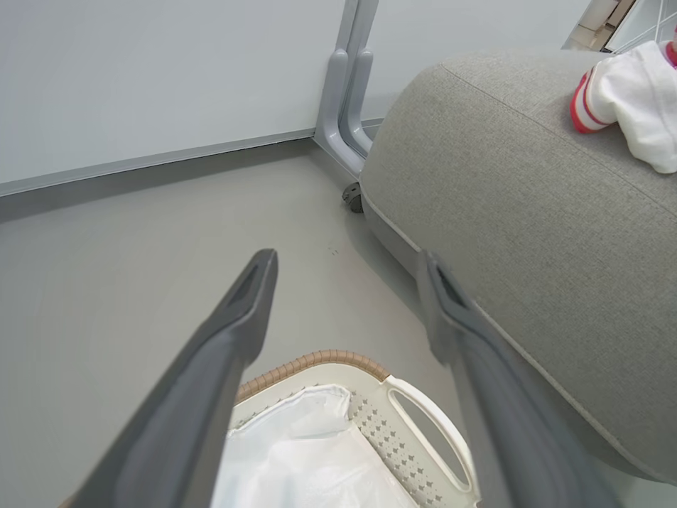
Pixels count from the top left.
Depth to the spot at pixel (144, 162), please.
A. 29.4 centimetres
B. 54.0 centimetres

B

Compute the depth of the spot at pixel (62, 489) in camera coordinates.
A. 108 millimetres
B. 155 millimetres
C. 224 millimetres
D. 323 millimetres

D

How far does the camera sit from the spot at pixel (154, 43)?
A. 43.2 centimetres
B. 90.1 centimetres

A

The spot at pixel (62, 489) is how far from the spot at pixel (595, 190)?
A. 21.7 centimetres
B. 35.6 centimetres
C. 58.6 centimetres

C

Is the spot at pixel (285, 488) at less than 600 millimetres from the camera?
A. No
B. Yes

B

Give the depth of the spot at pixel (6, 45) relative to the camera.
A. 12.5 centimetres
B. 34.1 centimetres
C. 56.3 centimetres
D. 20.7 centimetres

B

